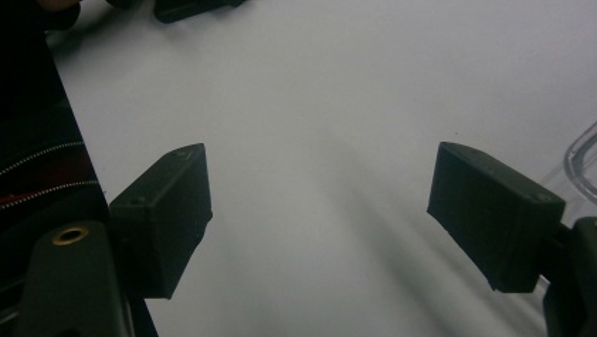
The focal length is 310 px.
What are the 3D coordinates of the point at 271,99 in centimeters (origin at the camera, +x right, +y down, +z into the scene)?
(-1.8, -4.6, 20.5)

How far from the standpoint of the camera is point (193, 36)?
0.258 metres

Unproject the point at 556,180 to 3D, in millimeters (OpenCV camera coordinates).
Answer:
(117, 5, 138)

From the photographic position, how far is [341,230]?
6.11 inches

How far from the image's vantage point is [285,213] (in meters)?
0.167

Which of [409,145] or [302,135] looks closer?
[409,145]

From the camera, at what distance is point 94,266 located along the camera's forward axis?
59 millimetres

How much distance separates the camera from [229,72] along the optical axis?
0.744 ft

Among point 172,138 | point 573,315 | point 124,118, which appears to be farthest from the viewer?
point 124,118

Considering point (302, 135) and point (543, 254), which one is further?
point (302, 135)

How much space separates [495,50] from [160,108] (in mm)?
224

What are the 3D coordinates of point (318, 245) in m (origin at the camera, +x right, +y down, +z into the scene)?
(0.010, 0.039, 0.155)

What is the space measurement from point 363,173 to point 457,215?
0.076 metres

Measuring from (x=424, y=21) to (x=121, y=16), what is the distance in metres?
0.284

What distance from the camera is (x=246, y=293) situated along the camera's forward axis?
15.4cm

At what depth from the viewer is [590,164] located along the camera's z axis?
13.7cm

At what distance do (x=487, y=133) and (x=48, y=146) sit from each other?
0.297m

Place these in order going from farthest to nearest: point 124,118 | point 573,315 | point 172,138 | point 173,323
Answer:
1. point 124,118
2. point 172,138
3. point 173,323
4. point 573,315

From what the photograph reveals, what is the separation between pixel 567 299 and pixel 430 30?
178 mm

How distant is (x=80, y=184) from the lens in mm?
220

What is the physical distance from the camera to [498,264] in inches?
2.97

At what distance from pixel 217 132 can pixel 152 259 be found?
144 mm

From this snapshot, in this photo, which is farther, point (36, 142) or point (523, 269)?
point (36, 142)
